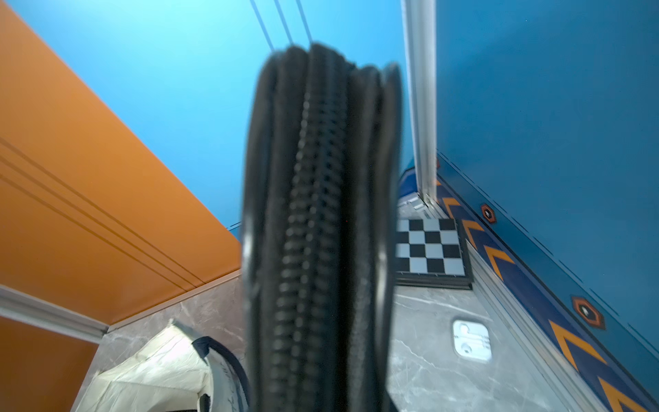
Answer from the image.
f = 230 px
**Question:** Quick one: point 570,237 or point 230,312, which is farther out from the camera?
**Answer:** point 230,312

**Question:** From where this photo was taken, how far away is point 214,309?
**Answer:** about 700 millimeters

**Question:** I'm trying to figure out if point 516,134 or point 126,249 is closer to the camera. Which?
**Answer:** point 516,134

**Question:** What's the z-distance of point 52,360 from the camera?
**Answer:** about 692 millimeters

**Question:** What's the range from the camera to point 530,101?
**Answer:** about 314 millimeters

